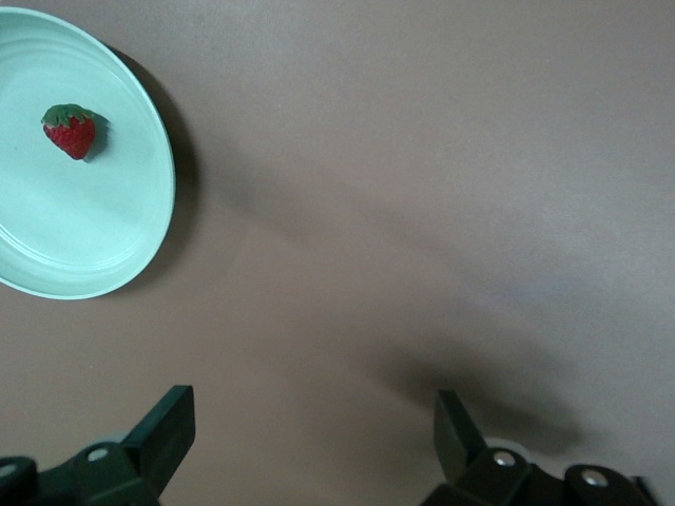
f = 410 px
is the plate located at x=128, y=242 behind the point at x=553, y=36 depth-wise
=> Yes.
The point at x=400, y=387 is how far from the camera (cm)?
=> 34.4 cm from the camera.
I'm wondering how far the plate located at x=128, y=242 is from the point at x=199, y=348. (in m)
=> approx 0.104 m
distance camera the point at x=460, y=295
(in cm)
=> Somewhere near 31.6 cm.
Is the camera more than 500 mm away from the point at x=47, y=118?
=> No.
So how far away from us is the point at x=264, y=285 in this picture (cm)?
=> Roughly 32.6 cm.
